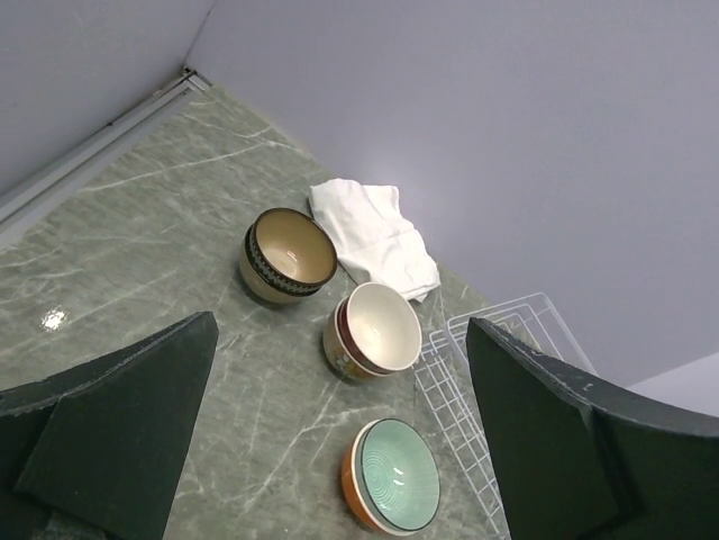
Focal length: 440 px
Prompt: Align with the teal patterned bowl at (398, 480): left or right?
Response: right

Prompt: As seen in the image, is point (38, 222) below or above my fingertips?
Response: Above.

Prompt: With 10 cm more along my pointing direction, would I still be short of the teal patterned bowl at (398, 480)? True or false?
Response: False.

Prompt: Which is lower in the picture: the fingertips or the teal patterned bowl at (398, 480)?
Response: The teal patterned bowl at (398, 480).

